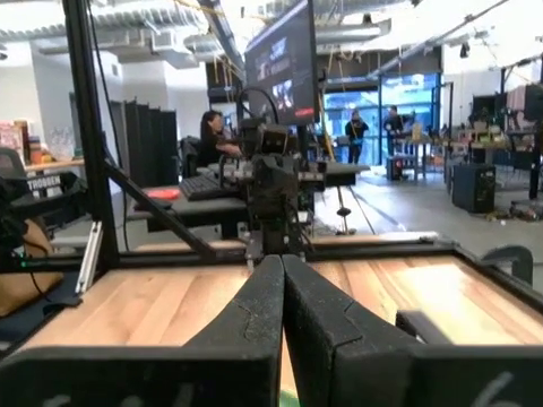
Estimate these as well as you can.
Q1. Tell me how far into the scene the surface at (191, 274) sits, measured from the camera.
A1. approx. 0.73 metres

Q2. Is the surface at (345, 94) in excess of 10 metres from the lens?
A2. nope

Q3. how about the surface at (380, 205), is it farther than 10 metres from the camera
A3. nope

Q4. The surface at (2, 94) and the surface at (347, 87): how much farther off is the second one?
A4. approx. 1.79 metres

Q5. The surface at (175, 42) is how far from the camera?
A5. approx. 5.26 metres

